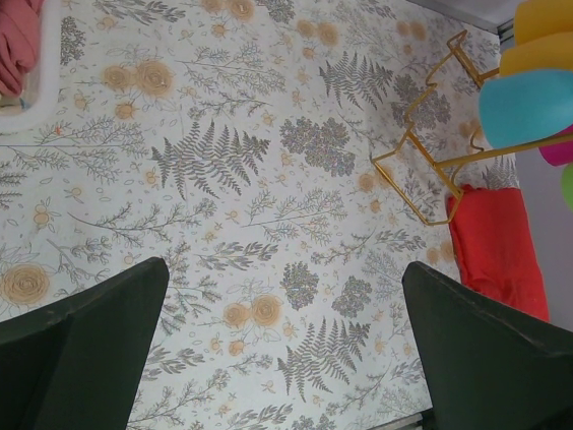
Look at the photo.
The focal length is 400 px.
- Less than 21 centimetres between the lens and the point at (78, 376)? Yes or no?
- yes
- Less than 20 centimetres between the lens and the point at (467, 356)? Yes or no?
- yes
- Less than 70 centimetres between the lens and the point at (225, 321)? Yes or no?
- yes
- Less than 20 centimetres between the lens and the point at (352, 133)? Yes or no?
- no
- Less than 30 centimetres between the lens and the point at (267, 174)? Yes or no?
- no
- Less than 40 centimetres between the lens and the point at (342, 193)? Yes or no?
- no
